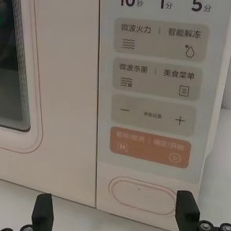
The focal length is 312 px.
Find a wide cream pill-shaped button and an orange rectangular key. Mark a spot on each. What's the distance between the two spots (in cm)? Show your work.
Wide cream pill-shaped button: pixel (141, 195), depth ≈ 24.6 cm
Orange rectangular key: pixel (153, 147), depth ≈ 22.4 cm
Gap in the image plane ≈ 4.3 cm
Depth gap = 24.6 - 22.4 = 2.2 cm
Distance = √(gap in the image plane² + depth gap²) = √(4.3² + 2.2²) = 4.8 cm
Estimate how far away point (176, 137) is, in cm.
21.5
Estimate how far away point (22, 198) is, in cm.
30.2
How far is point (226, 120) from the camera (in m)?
0.45
